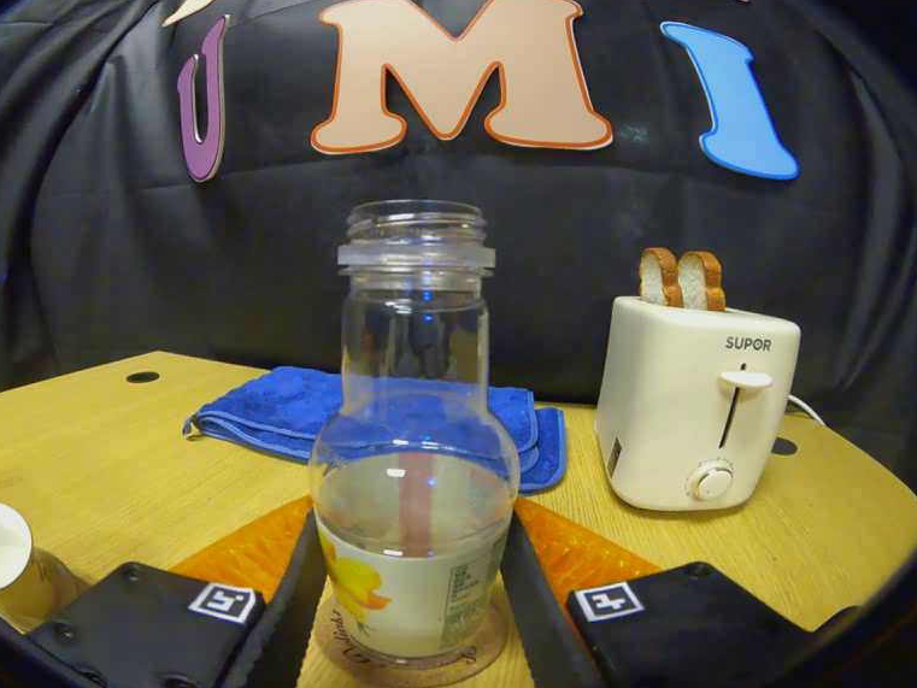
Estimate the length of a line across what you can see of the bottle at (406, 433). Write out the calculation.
True span ≈ 5.3 cm
Opposite edges: (321, 433), (507, 433)
Span in the image = 507 − 321 = 186 px
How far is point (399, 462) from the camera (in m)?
0.091
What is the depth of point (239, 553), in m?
0.089
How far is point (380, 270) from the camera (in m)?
0.091
